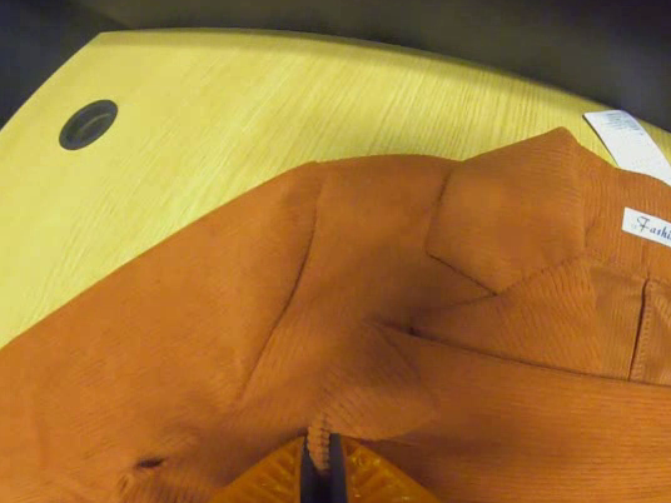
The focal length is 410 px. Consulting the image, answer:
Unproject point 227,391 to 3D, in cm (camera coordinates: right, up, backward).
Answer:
(-4.9, -7.1, -16.6)

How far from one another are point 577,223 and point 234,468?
202 mm

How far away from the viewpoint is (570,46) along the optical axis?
190 mm

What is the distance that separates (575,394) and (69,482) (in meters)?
0.255

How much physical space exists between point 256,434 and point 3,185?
0.322 meters

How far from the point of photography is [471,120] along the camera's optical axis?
0.234 metres

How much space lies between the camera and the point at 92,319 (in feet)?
0.622

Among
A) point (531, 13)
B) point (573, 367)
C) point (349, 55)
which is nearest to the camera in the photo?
point (573, 367)

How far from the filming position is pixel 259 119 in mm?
248

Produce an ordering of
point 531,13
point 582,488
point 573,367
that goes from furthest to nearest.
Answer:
point 531,13, point 573,367, point 582,488

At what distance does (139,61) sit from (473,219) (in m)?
0.327

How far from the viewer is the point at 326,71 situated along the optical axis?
0.859ft

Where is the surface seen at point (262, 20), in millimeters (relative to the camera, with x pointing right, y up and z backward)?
(-57, 212, -270)

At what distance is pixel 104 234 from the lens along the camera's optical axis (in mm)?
223

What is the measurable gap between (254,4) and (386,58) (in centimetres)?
11.2

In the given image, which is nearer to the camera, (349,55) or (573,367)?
(573,367)

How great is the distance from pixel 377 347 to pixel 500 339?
2.20 inches

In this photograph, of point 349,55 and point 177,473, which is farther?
point 349,55

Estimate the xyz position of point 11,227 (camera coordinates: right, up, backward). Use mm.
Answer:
(-251, 25, -237)

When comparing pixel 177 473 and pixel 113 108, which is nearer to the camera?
pixel 177 473

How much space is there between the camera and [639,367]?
14.7cm

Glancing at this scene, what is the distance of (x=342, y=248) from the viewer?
7.70 inches

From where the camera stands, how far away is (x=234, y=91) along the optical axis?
0.263 metres
